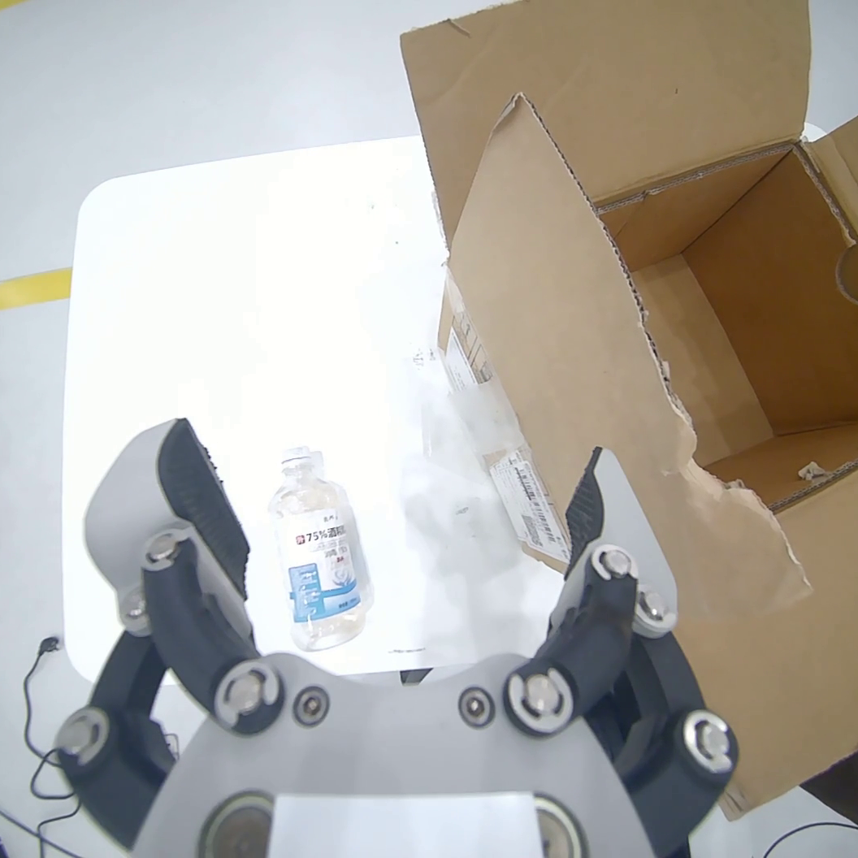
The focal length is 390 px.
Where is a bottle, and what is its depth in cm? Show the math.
Pixel: (312, 537)
Opposite edges: (296, 448), (332, 646)
Apparent span = sqrt((332 - 296)**2 + (646 - 448)**2) = 201 px
Physical span ~ 17.7 cm
Distance = focal length * physical span / apparent span = 390 * 17.7 / 201 = 34.3 cm
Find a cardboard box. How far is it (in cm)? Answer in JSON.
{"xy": [764, 340], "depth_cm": 37.2}
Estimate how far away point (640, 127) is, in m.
0.250
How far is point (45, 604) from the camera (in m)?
0.992
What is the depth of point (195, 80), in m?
1.259
